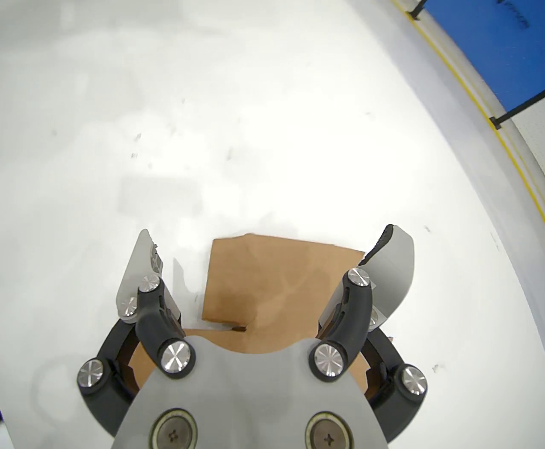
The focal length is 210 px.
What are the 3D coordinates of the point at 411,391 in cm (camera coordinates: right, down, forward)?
(4.5, 5.4, 6.5)

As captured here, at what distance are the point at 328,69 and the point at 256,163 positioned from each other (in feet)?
0.66

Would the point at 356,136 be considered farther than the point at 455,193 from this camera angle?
No

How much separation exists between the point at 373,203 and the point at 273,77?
19.8 centimetres

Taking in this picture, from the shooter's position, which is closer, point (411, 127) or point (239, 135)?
point (239, 135)

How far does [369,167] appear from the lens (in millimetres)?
257

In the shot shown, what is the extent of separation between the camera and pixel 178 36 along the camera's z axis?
0.22 metres

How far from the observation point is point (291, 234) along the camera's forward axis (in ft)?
0.67

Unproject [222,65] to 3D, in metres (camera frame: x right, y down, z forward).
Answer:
(-0.061, -0.187, 0.225)

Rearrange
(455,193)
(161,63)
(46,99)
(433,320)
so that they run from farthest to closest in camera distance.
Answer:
1. (455,193)
2. (433,320)
3. (161,63)
4. (46,99)

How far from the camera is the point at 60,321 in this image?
5.21 inches

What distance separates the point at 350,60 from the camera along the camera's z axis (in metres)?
0.30

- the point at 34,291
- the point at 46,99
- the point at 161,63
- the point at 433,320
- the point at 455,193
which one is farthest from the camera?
the point at 455,193

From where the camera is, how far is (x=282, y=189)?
212 millimetres

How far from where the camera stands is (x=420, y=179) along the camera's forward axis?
283mm

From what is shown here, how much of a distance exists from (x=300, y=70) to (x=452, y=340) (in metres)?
0.39

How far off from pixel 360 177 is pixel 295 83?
14.6cm

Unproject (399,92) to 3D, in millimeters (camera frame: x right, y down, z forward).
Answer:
(206, -214, 321)

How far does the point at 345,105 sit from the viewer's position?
0.27 metres

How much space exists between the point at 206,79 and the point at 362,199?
224mm

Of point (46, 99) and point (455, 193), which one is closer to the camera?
point (46, 99)

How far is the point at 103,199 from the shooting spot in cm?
15.8

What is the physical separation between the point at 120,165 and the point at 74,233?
6.7 centimetres
